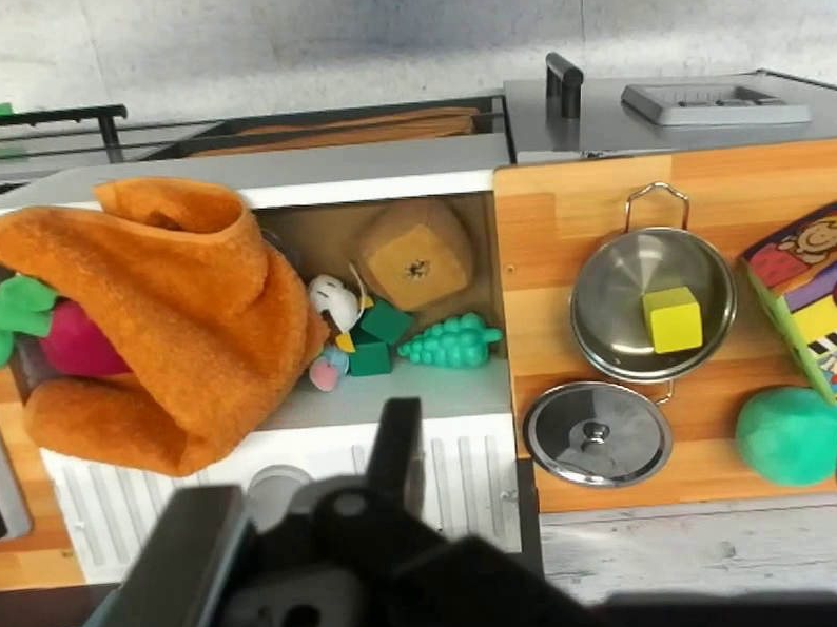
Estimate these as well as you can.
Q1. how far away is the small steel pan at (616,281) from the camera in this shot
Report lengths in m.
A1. approximately 0.483 m

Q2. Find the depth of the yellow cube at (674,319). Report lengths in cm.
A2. approximately 46.8 cm

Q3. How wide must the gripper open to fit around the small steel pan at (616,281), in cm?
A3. approximately 10.2 cm

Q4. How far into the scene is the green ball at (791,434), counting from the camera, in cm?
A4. approximately 46.7 cm

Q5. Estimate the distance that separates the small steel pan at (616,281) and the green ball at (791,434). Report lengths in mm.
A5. approximately 141 mm

